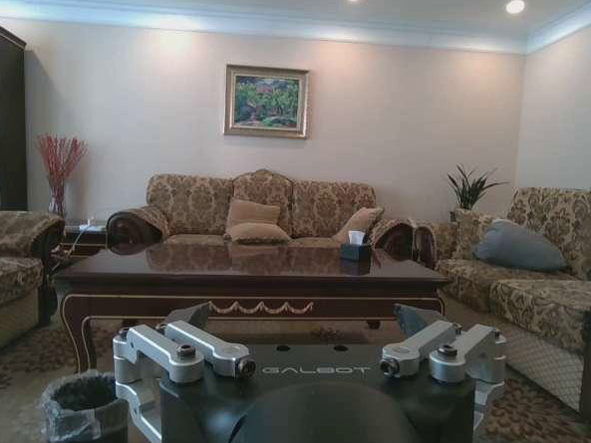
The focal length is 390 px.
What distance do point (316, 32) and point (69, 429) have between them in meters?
3.71

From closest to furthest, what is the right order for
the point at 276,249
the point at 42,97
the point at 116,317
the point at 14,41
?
the point at 116,317, the point at 276,249, the point at 14,41, the point at 42,97

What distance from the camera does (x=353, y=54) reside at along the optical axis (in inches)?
150.03

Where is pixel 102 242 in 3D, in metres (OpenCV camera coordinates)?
(-1.434, 0.155, 2.840)

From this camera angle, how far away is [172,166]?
368.6 centimetres

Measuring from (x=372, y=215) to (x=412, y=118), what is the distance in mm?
1381

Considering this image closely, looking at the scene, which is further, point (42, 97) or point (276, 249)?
point (42, 97)

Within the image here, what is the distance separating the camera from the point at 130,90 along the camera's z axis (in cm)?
357.6

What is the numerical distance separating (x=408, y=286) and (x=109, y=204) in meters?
2.98

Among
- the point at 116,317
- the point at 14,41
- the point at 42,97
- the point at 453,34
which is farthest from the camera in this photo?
the point at 453,34

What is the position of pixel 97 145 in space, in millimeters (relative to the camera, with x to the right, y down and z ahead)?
(-1859, -711, 3583)

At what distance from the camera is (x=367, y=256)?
212.3cm

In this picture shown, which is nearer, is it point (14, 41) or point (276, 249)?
point (276, 249)

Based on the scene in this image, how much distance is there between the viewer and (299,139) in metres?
3.81

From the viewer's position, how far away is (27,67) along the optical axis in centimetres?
344.7

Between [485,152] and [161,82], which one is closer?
[161,82]

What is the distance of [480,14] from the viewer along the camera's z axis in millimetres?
3667

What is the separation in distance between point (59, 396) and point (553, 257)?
2.46 metres

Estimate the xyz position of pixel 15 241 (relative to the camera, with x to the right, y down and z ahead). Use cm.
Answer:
(-155.1, 11.0, 209.5)

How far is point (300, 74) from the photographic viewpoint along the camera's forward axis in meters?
3.75

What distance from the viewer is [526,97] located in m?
4.00

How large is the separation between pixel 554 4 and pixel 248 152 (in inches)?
118.56

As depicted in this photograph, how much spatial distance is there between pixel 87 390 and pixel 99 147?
2919mm
